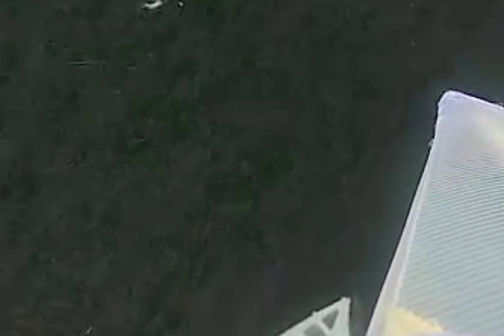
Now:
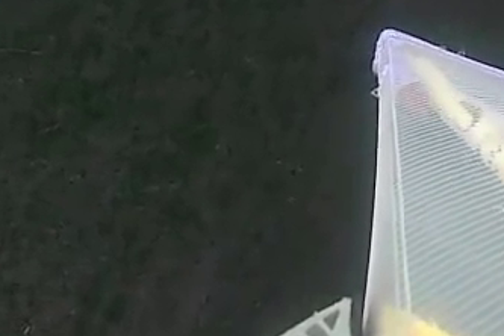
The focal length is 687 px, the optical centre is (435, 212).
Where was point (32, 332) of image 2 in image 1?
[93, 331]
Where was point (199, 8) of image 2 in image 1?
[289, 44]
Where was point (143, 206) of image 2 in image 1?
[214, 222]
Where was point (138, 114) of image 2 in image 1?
[221, 135]
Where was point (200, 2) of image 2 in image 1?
[292, 38]
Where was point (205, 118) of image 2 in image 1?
[282, 146]
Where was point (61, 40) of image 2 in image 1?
[159, 59]
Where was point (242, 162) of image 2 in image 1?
[312, 191]
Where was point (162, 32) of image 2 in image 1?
[253, 62]
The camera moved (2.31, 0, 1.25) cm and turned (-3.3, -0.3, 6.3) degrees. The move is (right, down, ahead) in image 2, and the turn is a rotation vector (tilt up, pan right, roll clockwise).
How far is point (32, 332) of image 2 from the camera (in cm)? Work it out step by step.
In image 1: (93, 331)
Lens distortion: small
Corrected for the turn = (93, 331) rotated by (3.3, 0.3, -6.3) degrees = (114, 326)
Parallax in x = 114 - 32 = 82 px
Pixels from centre = 114 - 435 = -321 px
Depth = (focal length × move right - pixels from centre × move ahead) / parallax = (687 × 2.31 - (-321) × 1.25) / 82 = (1586.97 - (-401.25)) / 82 = 1988.22 / 82 = 24.2 cm
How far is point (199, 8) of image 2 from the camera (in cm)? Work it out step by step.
In image 1: (289, 44)
Lens distortion: small
Corrected for the turn = (289, 44) rotated by (3.3, 0.3, -6.3) degrees = (271, 19)
Parallax in x = 271 - 199 = 72 px
Pixels from centre = 271 - 435 = -164 px
Depth = (focal length × move right - pixels from centre × move ahead) / parallax = (687 × 2.31 - (-164) × 1.25) / 72 = (1586.97 - (-205)) / 72 = 1791.97 / 72 = 24.9 cm
